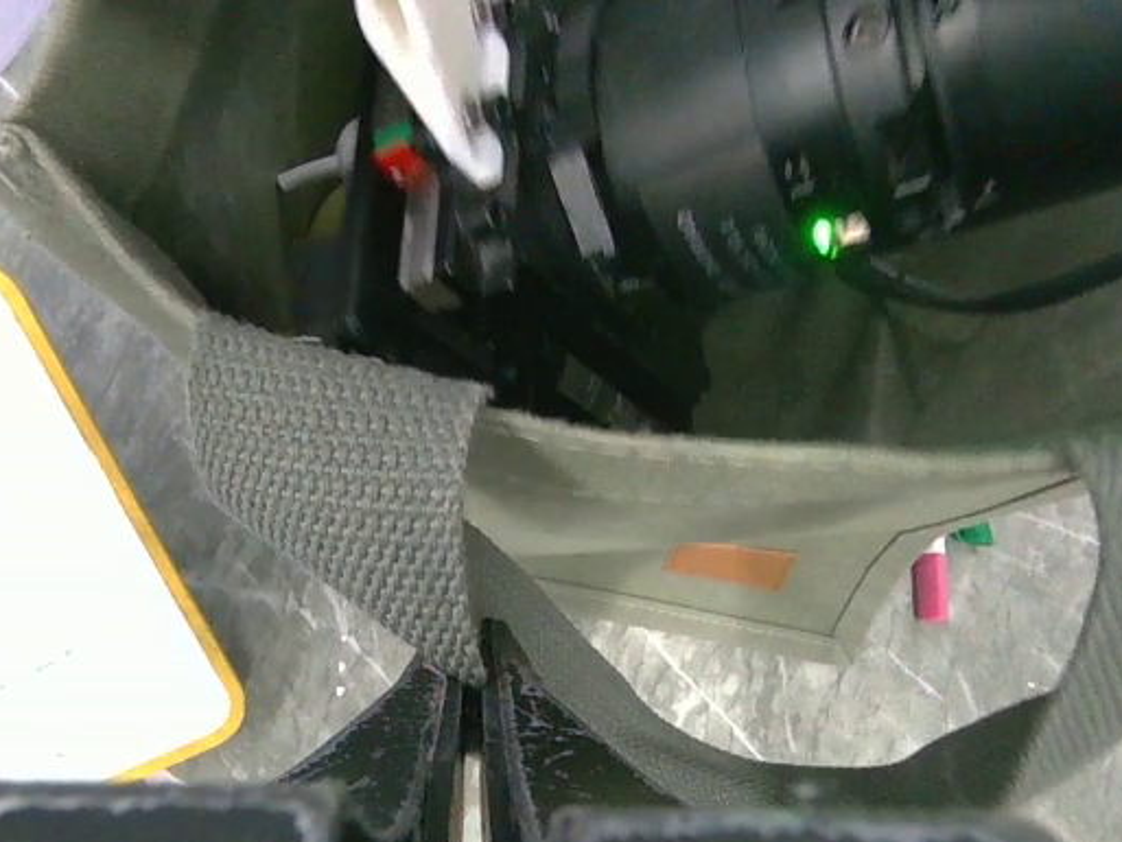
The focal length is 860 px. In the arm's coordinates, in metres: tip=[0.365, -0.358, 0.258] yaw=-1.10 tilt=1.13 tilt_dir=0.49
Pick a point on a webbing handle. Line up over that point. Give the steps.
Webbing handle: pixel (344, 471)
Spot straight below the gripper: (490, 638)
Offset right in the picture ≈ -0.016 m
Offset up in the picture ≈ 0.014 m
Picture right, in the arm's axes = (cos(yaw), sin(yaw)) = (cos(-1.10), sin(-1.10)) = (0.454, -0.891)
Picture up, in the arm's axes = (-sin(yaw), cos(yaw)) = (0.891, 0.454)
Move = offset right · picture right + offset up · picture up = -0.016 · (0.454, -0.891) + 0.014 · (0.891, 0.454) = (0.005, 0.021) m
Goal = tip + move = (0.365, -0.358) + (0.005, 0.021) = (0.370, -0.337) m
Length of the move = √(0.005² + 0.021²) = 0.022 m
Lined up before the move (within 0.02 m)? 0.022 ≥ 0.02, so no
